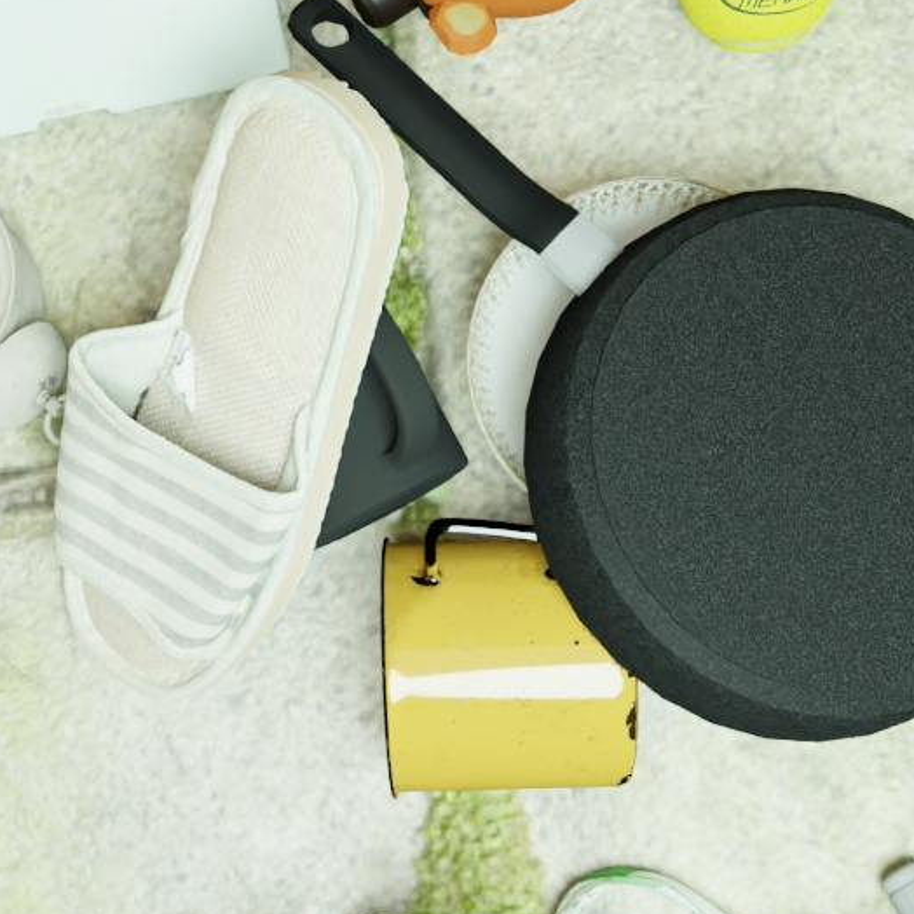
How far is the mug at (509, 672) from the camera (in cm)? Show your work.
Edges: (504, 522), (504, 789)
True size ~ 10.3 cm
Apparent size = 789 - 522 = 267 px
Focal length ~ 1600 px
Distance = focal length * true size / apparent size = 1600 * 10.3 / 267 = 61.7 cm
